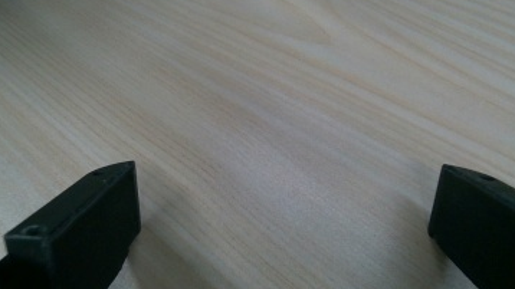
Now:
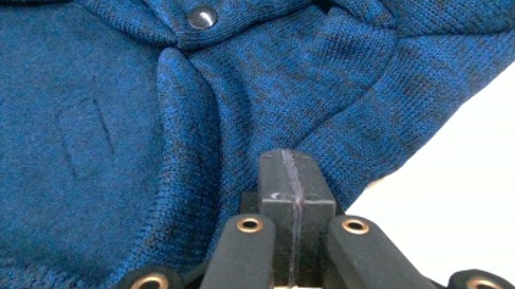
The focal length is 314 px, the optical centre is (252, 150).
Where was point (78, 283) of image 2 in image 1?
out of view
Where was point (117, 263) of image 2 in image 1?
out of view
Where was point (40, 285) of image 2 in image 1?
out of view
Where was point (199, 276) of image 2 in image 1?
on the gripper
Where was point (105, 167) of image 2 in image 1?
out of view
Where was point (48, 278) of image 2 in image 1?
out of view
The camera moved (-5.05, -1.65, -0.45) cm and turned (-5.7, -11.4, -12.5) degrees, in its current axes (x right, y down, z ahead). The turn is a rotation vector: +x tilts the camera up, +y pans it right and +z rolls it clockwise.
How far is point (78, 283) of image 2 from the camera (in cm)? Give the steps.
In image 1: out of view, so can't triangulate
Depth ≈ 8.7 cm
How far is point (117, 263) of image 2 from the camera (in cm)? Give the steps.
In image 1: out of view, so can't triangulate
Depth ≈ 9.0 cm
